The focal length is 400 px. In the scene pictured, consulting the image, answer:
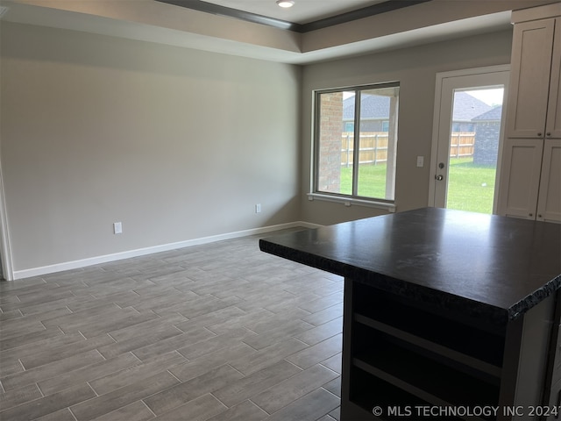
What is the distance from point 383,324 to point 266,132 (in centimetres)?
459

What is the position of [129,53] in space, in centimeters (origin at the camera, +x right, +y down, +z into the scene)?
(-164, -170, 439)

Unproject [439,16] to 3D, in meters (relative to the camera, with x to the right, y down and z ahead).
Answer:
(1.46, -1.78, 3.71)

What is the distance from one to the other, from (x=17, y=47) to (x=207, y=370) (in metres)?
3.41

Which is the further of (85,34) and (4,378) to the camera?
(85,34)

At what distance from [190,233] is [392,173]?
107 inches

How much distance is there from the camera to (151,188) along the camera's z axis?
4754 millimetres

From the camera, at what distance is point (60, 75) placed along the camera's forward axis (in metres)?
3.97

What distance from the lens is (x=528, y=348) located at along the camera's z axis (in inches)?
49.4

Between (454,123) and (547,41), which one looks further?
(454,123)

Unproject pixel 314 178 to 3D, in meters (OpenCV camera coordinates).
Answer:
(0.52, -0.49, 6.23)

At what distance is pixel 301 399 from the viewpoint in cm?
215

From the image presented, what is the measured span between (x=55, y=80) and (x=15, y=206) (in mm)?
1286

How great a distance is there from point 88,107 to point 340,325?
3.32 metres

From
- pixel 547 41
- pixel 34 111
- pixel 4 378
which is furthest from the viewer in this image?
pixel 34 111

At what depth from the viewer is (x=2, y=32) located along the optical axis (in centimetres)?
363

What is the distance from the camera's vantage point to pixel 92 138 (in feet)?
14.0

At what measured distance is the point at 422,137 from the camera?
15.4ft

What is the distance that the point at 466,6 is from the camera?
3531 mm

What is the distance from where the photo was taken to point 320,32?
4766 millimetres

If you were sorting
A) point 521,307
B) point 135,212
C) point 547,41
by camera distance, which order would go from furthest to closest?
point 135,212 > point 547,41 > point 521,307

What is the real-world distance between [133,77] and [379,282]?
13.5ft

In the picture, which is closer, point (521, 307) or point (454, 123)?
point (521, 307)
